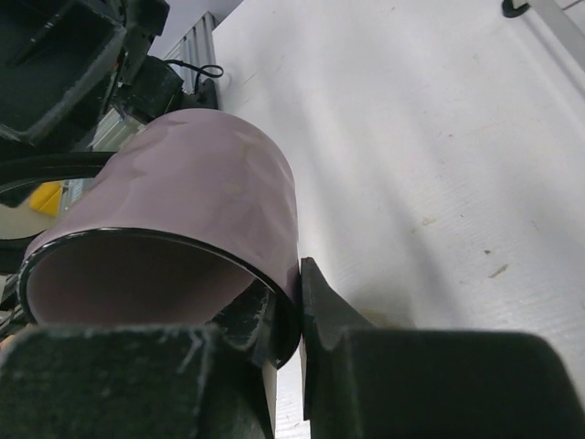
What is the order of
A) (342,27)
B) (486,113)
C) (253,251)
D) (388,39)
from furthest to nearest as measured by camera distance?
(342,27) > (388,39) > (486,113) > (253,251)

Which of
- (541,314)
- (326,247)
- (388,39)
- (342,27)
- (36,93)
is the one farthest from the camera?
(342,27)

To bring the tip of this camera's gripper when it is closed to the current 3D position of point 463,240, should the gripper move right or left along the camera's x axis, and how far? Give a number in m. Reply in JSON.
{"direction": "right", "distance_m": 0.136}

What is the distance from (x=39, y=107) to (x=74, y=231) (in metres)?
0.089

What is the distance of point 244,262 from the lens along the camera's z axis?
97mm

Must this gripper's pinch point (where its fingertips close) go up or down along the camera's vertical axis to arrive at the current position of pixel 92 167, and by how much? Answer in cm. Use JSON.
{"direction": "up", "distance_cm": 4.1}

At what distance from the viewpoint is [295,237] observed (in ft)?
0.425

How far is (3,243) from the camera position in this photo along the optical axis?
4.41 inches

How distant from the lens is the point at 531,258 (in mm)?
249

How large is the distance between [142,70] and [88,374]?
0.503 metres

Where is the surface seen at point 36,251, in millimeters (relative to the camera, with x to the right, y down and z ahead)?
(-69, 8, 94)

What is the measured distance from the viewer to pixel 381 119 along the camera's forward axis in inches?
14.45

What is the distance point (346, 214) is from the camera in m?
0.355

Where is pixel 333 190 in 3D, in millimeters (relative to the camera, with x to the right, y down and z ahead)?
(41, -33, 375)

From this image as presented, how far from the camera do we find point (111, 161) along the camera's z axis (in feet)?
0.406

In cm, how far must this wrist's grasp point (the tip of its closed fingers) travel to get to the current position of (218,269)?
3.5

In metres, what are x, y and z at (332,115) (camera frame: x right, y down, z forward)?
(0.044, -0.123, 0.410)

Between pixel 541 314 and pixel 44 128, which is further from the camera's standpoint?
pixel 541 314

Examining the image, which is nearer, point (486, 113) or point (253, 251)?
point (253, 251)

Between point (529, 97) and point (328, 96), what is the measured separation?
0.691 ft

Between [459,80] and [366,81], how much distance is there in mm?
103

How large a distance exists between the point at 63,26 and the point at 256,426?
0.631 ft

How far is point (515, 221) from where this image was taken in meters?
0.262

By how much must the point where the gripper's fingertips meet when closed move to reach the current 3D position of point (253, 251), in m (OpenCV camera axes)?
(-0.010, -0.009, -0.048)

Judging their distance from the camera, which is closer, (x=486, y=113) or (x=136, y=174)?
(x=136, y=174)

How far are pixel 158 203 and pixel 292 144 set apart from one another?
35.1 centimetres

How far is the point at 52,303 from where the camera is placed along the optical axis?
117 mm
